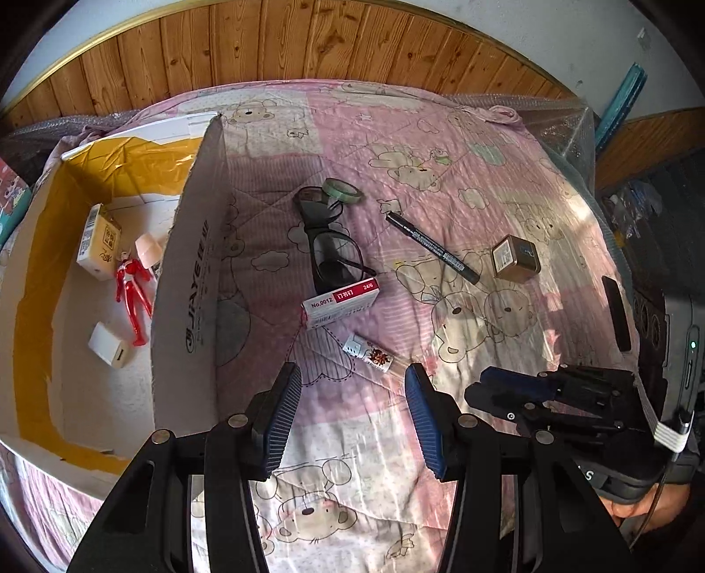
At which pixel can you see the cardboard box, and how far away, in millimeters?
[185, 282], 153 millimeters

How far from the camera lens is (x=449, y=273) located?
310 millimetres

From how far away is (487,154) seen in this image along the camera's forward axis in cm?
45.6

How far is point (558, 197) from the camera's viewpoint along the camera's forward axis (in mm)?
479

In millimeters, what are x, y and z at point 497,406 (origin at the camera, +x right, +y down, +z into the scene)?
(91, 68, 143)

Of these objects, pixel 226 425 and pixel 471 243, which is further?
pixel 471 243

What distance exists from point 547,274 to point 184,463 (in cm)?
48.2

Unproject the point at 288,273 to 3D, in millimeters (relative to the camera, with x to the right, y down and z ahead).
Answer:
(-65, -26, 269)

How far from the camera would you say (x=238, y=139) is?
1.083 feet

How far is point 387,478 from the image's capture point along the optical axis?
210mm

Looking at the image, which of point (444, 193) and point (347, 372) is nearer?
point (347, 372)

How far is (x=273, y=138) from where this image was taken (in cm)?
34.3

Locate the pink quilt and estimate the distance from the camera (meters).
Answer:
(463, 146), 0.441 meters

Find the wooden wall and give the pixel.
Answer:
(282, 44)

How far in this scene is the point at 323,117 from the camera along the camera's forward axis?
0.386m

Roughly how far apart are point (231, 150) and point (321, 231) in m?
0.211

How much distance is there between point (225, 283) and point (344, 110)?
381 millimetres

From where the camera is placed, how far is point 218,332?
0.762 ft

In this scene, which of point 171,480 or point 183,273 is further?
point 183,273

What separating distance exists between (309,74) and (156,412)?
59.3 centimetres
